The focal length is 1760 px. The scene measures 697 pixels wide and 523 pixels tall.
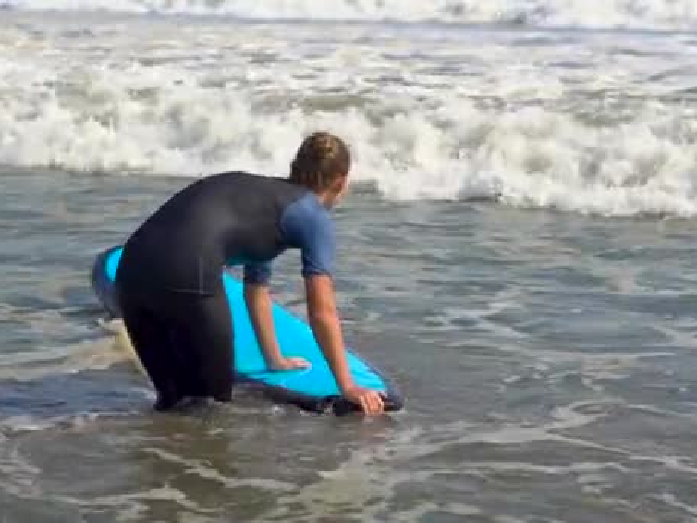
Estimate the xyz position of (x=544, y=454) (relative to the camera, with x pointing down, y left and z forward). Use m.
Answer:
(0.64, -0.65, 5.83)

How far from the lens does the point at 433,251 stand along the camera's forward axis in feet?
31.5

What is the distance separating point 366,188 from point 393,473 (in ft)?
22.7

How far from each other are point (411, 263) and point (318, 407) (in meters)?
3.06

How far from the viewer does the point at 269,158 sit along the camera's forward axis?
45.1 ft

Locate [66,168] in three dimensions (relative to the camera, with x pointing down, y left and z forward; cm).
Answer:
(-71, 217, 1350)

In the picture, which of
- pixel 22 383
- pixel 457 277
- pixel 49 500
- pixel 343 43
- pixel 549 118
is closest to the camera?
pixel 49 500

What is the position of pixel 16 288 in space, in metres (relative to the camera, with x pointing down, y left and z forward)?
(0.13, 1.60, 8.43)

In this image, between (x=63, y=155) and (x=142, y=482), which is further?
(x=63, y=155)

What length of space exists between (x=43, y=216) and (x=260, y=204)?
5067 millimetres

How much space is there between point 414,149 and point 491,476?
25.9ft

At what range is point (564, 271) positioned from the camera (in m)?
9.13

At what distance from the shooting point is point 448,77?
16680mm

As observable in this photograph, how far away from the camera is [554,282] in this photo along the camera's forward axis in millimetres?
8805

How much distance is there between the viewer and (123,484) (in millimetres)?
5459

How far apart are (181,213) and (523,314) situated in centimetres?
255

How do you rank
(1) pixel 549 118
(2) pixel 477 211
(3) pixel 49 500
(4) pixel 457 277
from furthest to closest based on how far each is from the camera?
(1) pixel 549 118 > (2) pixel 477 211 > (4) pixel 457 277 > (3) pixel 49 500

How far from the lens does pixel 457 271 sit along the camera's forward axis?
901 centimetres

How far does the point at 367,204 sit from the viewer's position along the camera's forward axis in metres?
11.6

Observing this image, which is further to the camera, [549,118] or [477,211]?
[549,118]

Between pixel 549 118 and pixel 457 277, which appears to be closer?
pixel 457 277

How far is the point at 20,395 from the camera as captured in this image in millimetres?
6546

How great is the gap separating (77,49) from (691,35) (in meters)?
8.93
